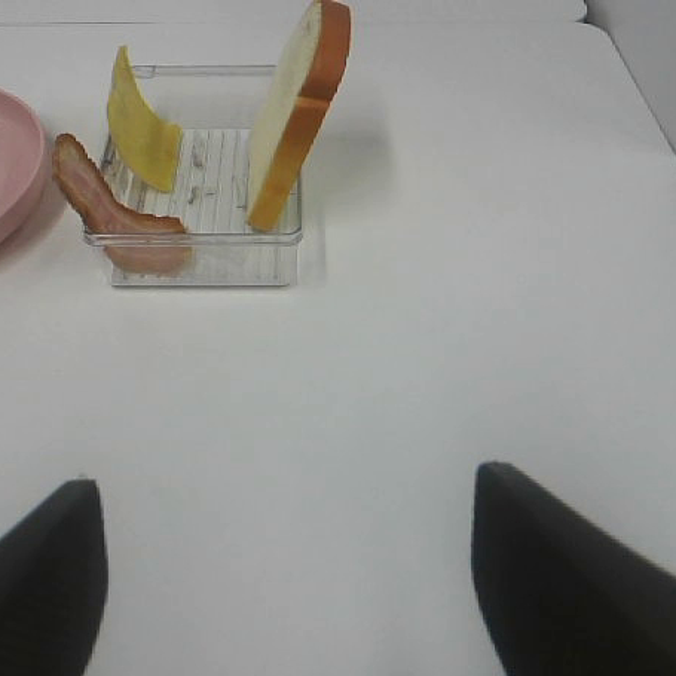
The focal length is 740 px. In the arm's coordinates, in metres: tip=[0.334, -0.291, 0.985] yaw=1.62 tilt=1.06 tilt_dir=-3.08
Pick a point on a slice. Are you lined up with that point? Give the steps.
Slice: at (312, 63)
Going straight down, the gripper lands: below the picture
Offset right in the picture ~ 0.021 m
Offset up in the picture ~ 0.313 m
Picture right, in the arm's axes = (cos(yaw), sin(yaw)) = (cos(1.62), sin(1.62)) = (-0.049, 0.999)
Picture up, in the arm's axes = (-sin(yaw), cos(yaw)) = (-0.999, -0.049)
Move = offset right * picture right + offset up * picture up = 0.021 * (-0.049, 0.999) + 0.313 * (-0.999, -0.049) = (-0.314, 0.006) m
New position = tip + move = (0.334, -0.291) + (-0.314, 0.006) = (0.020, -0.285) m
Distance to move = sqrt((-0.314)**2 + 0.006**2) = 0.314 m
Lined up (within 0.02 m)? 0.314 >= 0.02, so no
